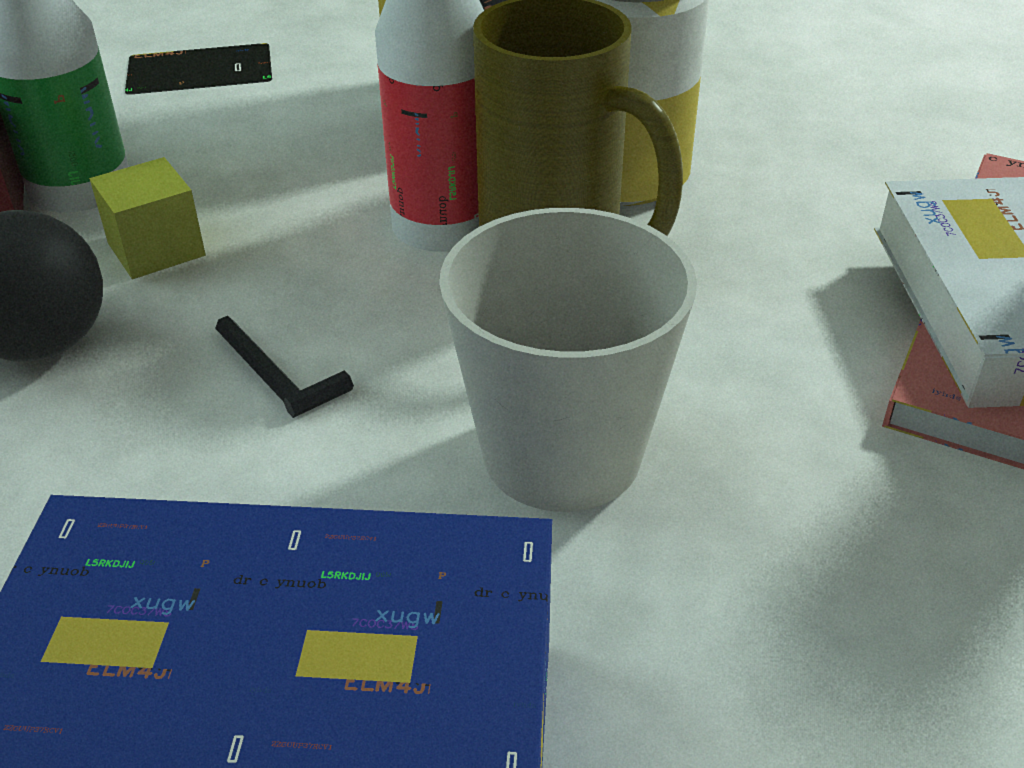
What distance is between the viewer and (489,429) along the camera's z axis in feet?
1.312

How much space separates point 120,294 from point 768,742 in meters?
0.345

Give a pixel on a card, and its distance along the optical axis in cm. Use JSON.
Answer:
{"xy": [198, 68], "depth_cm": 69.5}

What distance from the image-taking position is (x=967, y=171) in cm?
59.9

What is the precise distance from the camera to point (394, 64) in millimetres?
489

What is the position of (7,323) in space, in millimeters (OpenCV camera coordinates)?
(-198, -24, 446)

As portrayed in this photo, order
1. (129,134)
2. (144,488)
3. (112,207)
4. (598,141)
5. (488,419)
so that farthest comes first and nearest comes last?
1. (129,134)
2. (112,207)
3. (598,141)
4. (144,488)
5. (488,419)

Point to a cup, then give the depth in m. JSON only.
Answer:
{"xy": [566, 301], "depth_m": 0.435}

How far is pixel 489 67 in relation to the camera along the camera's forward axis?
1.502ft

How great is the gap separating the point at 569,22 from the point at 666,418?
7.07 inches

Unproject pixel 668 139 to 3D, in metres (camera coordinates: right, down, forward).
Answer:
(0.062, -0.097, 0.453)

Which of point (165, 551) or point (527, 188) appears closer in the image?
point (165, 551)

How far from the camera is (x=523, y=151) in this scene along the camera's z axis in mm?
471

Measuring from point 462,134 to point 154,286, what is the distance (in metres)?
0.158

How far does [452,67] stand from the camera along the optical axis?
1.594 feet

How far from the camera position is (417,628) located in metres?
0.301

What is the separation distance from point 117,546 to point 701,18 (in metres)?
0.353

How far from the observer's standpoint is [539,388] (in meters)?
0.366

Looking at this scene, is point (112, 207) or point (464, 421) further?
point (112, 207)
